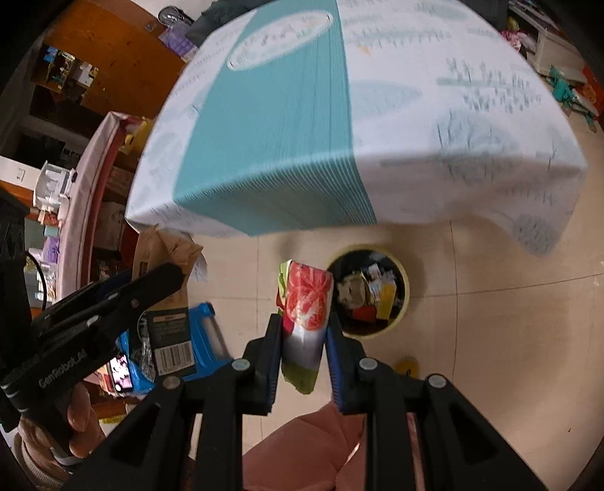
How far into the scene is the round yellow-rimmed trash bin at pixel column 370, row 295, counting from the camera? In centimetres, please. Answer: About 65.1 cm
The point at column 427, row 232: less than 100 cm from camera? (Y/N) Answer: Y
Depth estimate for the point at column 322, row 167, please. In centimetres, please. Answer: About 17.8 cm
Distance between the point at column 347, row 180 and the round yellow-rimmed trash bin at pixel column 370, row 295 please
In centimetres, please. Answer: About 51.6 cm
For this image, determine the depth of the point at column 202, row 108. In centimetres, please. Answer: About 27.4 cm
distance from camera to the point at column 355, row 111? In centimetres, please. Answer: About 16.5 cm
